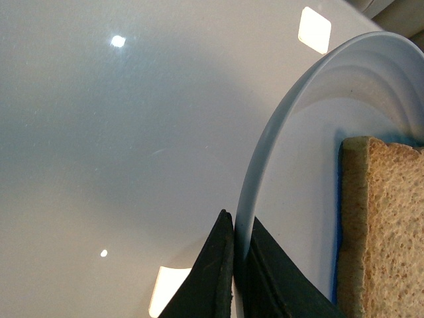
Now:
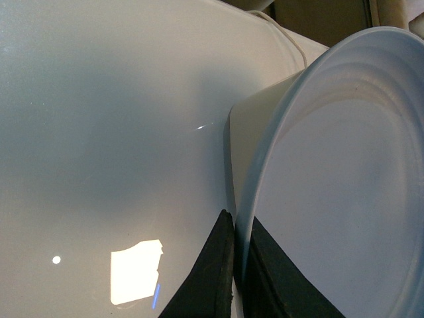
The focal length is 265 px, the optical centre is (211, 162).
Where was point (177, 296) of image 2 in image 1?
on the gripper
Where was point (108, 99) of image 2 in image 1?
hidden
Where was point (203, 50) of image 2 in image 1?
hidden
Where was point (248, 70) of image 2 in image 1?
out of view
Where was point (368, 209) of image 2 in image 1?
out of view
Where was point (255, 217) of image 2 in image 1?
on the gripper
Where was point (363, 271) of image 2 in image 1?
out of view
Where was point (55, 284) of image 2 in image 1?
hidden
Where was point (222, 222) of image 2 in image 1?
on the gripper
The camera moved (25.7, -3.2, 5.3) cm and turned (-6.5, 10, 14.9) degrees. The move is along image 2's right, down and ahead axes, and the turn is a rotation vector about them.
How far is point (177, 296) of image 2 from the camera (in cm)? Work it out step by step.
Match in image 1: it moves with the camera, so can't triangulate
Depth by eye ≈ 6.2 cm
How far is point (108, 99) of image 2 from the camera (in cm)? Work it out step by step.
Match in image 1: hidden, so can't triangulate
Depth by eye ≈ 35.9 cm
